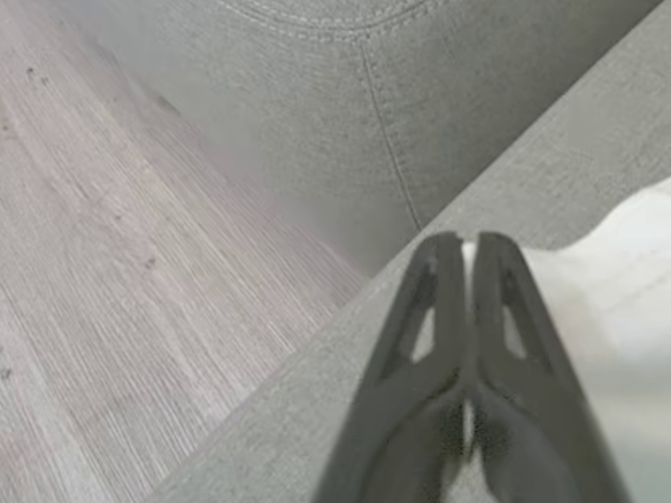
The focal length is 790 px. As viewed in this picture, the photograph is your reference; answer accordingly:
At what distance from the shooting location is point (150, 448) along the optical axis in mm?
684

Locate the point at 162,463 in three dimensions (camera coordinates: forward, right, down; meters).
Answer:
(0.670, -0.134, 0.168)

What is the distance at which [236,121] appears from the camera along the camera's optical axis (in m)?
0.459

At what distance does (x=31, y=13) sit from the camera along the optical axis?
40.17 inches

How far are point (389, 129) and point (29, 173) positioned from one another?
619 mm

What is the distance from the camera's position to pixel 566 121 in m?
0.275

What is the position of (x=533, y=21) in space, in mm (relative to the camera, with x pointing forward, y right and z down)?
(366, 95, -112)

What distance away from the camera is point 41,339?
784mm

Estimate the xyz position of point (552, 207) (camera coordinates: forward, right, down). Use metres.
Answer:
(0.249, 0.071, -0.014)

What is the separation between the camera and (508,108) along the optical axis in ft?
1.245

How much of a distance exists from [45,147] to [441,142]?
63.4 cm

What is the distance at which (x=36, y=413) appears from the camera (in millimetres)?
749

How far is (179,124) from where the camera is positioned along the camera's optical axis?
2.773 feet

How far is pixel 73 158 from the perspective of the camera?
0.880 metres
